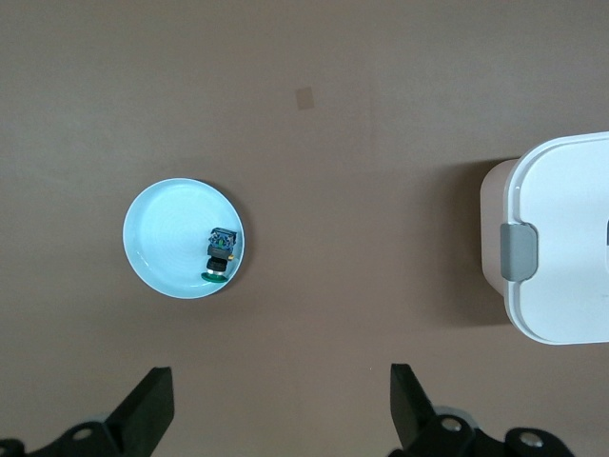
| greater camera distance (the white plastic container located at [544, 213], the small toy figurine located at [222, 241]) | small toy figurine |
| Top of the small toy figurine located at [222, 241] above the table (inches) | 1.3 |
